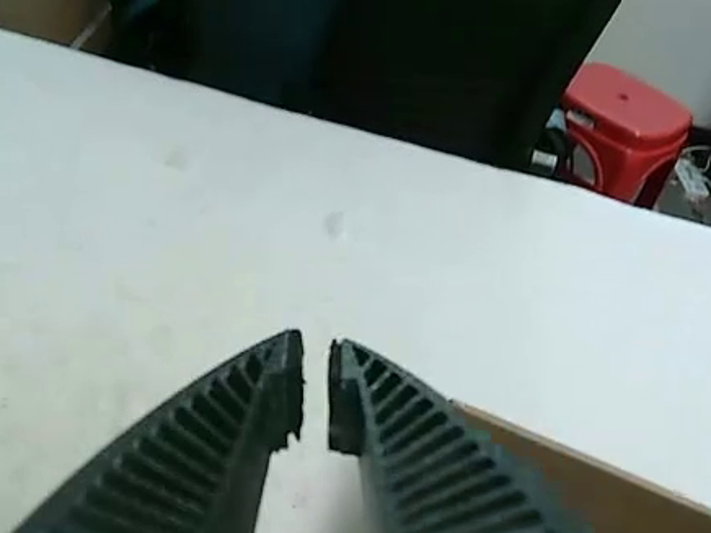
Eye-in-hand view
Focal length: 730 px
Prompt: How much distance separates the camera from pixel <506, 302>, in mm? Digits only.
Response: 455

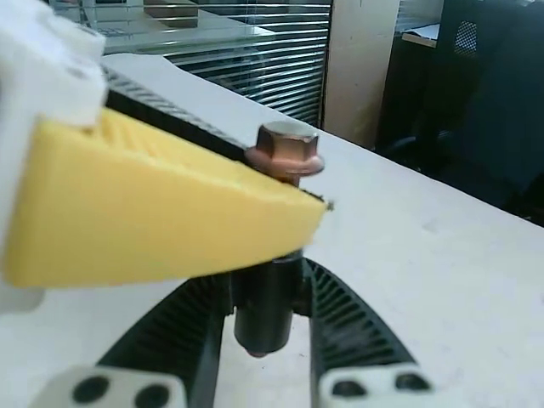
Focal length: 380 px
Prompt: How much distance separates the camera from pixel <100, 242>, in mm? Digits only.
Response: 60

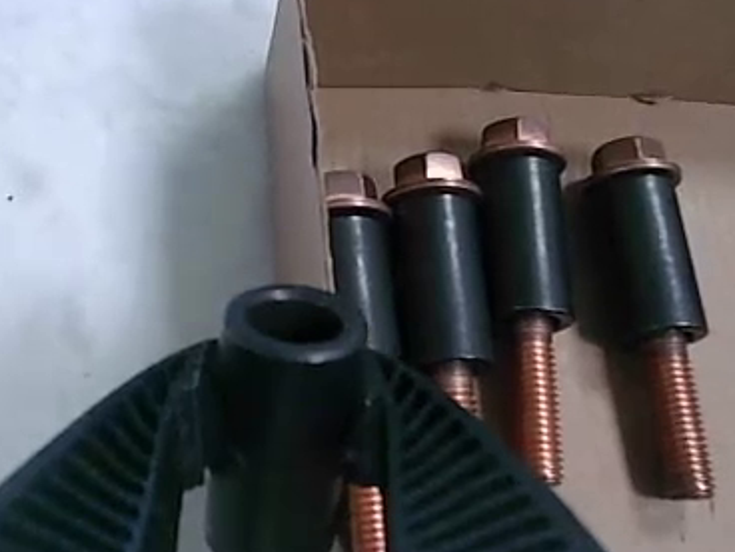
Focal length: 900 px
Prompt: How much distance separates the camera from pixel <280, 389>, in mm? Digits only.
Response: 116

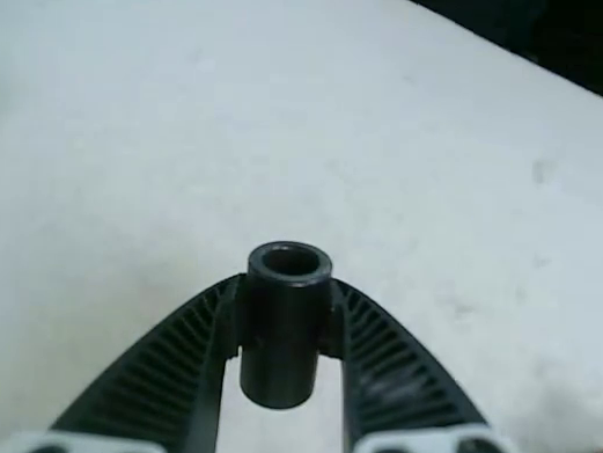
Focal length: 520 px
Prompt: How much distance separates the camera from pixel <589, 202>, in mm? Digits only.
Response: 353

